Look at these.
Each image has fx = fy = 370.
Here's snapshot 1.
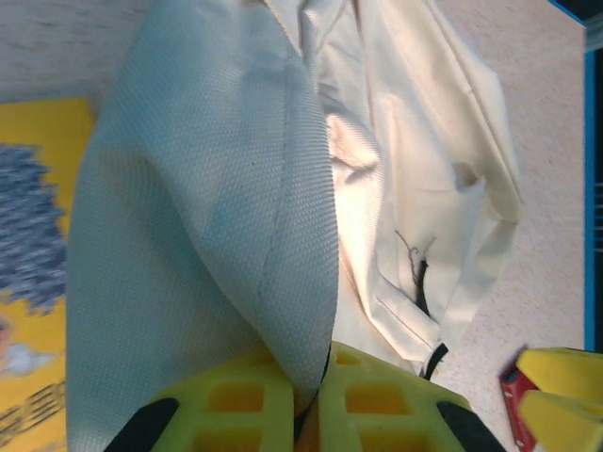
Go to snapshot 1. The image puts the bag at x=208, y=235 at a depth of 0.07 metres.
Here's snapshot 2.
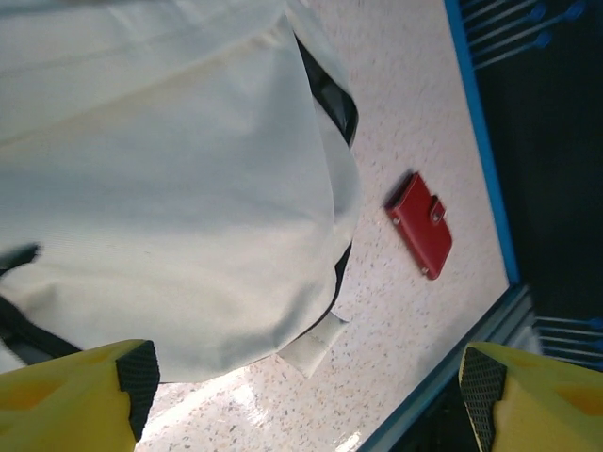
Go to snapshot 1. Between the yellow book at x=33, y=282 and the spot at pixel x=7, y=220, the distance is 0.03 metres.
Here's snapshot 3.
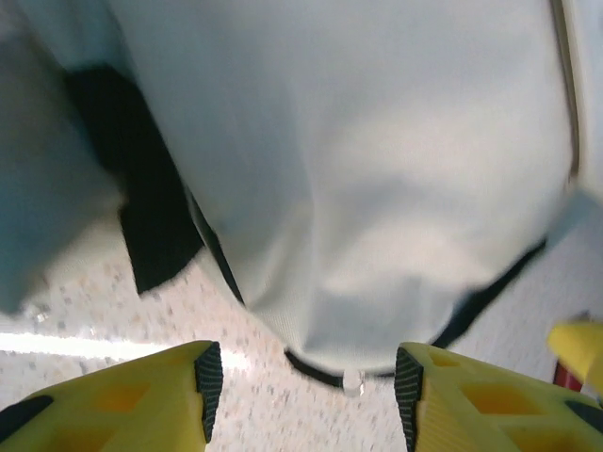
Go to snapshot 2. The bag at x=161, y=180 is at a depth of 0.20 metres.
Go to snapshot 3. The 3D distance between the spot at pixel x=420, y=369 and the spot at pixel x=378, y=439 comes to 0.24 metres.
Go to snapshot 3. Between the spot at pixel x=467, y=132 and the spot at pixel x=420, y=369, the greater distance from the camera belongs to the spot at pixel x=467, y=132.
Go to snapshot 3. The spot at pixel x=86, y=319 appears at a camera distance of 0.14 metres.
